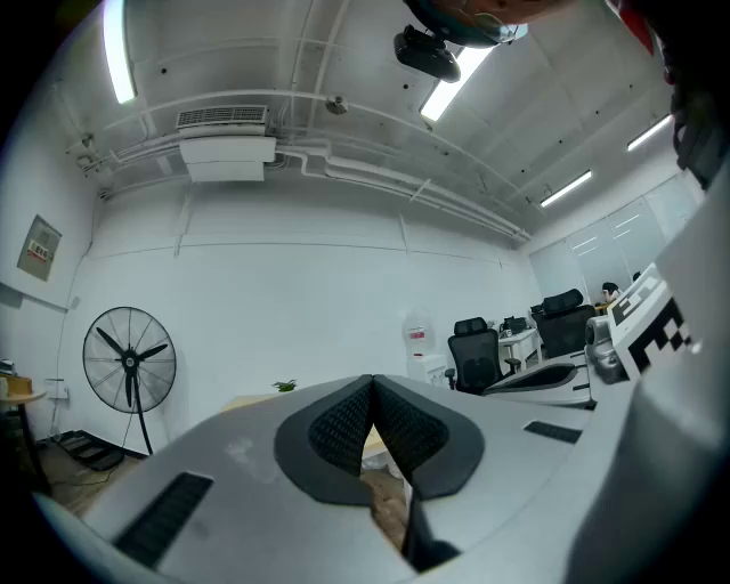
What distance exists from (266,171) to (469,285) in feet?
10.611

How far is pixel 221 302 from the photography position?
119.8 cm

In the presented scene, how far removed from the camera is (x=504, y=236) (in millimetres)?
3766

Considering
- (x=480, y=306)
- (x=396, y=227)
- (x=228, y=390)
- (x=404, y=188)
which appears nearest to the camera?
(x=228, y=390)

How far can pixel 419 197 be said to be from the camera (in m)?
2.001

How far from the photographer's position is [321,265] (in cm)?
164.6

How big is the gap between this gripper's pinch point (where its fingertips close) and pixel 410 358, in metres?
1.715

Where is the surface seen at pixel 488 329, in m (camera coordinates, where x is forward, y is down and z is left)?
(1.542, 0.382, -1.231)

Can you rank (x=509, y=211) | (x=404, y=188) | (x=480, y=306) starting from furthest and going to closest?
(x=509, y=211), (x=480, y=306), (x=404, y=188)

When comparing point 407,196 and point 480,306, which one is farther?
point 480,306

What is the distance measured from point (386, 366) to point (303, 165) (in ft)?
6.921

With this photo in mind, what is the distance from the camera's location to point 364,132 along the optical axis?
1.775 metres

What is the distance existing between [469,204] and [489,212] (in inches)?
22.34

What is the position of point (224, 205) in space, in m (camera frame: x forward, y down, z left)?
(1.404, -0.918, 1.537)

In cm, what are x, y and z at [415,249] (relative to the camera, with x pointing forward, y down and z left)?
(220.5, -56.6, -62.4)

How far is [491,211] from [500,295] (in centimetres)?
152.8

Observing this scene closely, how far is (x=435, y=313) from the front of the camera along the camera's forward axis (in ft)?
6.618

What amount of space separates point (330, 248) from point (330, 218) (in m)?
0.397

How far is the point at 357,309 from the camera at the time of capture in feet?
5.429

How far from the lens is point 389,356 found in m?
1.637

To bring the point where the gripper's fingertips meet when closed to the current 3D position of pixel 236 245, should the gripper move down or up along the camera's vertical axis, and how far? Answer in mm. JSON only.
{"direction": "up", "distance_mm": 490}

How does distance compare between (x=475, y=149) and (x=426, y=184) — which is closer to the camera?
(x=426, y=184)

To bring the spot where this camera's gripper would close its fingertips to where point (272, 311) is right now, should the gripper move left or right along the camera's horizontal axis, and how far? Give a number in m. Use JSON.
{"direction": "left", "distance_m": 0.830}

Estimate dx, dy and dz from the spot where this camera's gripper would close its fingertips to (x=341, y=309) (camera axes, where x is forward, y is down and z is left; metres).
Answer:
(1.485, 0.114, 0.261)

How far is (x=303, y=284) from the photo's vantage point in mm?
1526

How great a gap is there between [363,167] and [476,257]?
7.993 feet

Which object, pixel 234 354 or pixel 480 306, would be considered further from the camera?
pixel 480 306
